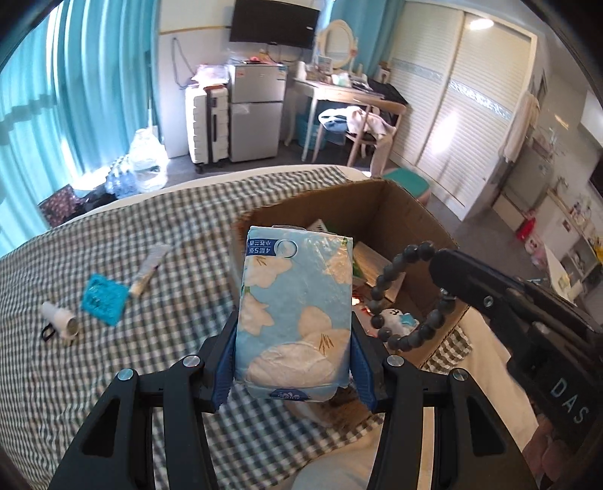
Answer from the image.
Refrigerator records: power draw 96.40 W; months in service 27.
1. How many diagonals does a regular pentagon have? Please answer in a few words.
Five diagonals
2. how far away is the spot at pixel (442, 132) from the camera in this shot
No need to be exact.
1595 millimeters
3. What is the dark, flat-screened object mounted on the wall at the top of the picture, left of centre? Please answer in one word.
Television
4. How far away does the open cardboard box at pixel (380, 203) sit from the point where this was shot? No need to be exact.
365 millimeters
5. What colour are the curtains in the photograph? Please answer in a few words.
Turquoise blue
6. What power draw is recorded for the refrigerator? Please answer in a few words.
96.40 W
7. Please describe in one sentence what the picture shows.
A black gripper holds a light blue and white plastic-wrapped pack in front of an open cardboard box on a checked bed cover, with a furnished room in the background.
